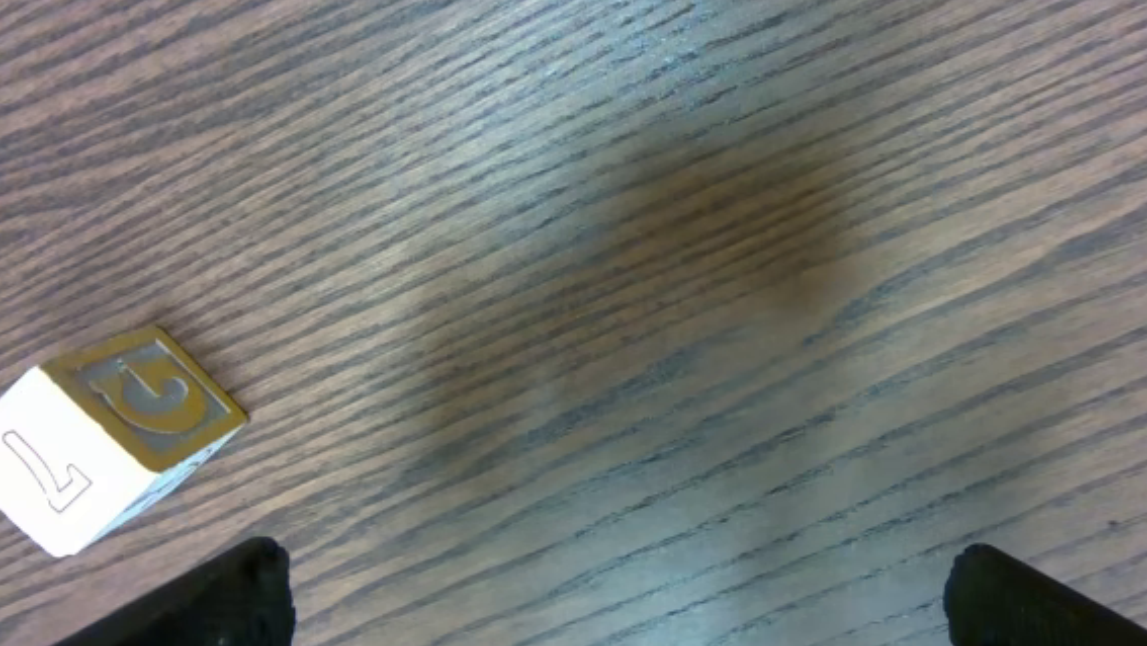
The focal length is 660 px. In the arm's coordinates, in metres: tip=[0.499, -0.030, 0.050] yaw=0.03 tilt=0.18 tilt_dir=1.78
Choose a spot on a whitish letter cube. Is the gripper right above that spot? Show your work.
Whitish letter cube: pixel (112, 420)
Where the gripper would land: (644, 431)
Offset right in the picture ≈ -0.101 m
Offset up in the picture ≈ 0.011 m
Picture right, in the arm's axes = (cos(yaw), sin(yaw)) = (cos(0.03), sin(0.03)) = (1.000, 0.030)
Picture up, in the arm's axes = (-sin(yaw), cos(yaw)) = (-0.030, 1.000)
Move = offset right × picture right + offset up × picture up = -0.101 × (1.000, 0.030) + 0.011 × (-0.030, 1.000) = (-0.101, 0.008) m
New position = tip + move = (0.499, -0.030) + (-0.101, 0.008) = (0.398, -0.022) m
Length of the move = √((-0.101)² + 0.008²) = 0.101 m
Lined up (within 0.02 m)? 0.101 ≥ 0.02, so no
